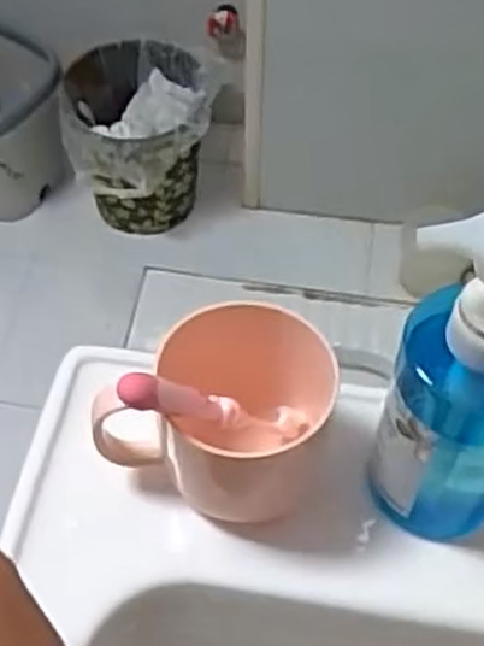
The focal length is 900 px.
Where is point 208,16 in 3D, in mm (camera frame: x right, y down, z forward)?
(-66, -590, 1787)

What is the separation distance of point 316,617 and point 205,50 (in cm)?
155.2

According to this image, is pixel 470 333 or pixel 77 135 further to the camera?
pixel 77 135

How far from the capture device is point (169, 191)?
170.4cm

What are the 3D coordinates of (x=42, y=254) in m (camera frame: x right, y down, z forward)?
(-0.425, -0.143, 1.922)

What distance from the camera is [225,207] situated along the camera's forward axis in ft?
6.094

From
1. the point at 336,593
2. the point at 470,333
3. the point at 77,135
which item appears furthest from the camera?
the point at 77,135

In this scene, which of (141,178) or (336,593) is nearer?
(336,593)

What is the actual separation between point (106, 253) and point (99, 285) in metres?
0.071

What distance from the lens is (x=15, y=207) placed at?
1.852 metres

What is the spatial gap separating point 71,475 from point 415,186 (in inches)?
52.93

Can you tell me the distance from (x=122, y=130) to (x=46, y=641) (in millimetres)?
1489

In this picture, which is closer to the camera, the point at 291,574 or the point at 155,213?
the point at 291,574

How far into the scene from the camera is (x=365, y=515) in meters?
0.488

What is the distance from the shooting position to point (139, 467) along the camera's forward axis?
18.55 inches

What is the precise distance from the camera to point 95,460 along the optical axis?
49.8 cm

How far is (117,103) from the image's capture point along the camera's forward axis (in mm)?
1847

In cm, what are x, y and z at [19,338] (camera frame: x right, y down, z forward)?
(-49.4, 3.4, 199.3)

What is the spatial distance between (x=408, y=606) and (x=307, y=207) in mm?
1450

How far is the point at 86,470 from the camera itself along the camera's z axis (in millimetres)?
502

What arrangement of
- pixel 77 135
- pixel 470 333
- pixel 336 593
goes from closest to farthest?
pixel 470 333 → pixel 336 593 → pixel 77 135

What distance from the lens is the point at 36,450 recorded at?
526 mm

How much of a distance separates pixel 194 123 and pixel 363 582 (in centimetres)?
127.1
